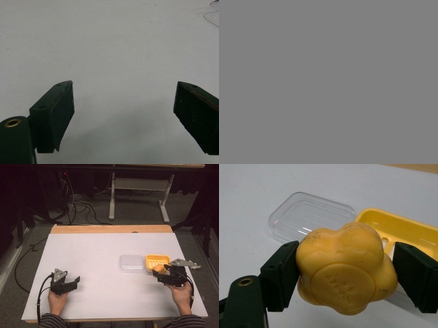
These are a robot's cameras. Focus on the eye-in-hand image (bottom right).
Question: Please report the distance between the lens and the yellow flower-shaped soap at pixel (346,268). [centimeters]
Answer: 7

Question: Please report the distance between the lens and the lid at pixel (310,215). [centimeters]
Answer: 27

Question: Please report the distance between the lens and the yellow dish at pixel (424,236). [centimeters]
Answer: 19

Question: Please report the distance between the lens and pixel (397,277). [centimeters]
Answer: 9

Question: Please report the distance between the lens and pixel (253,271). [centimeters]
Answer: 22

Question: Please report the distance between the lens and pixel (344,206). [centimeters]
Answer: 28

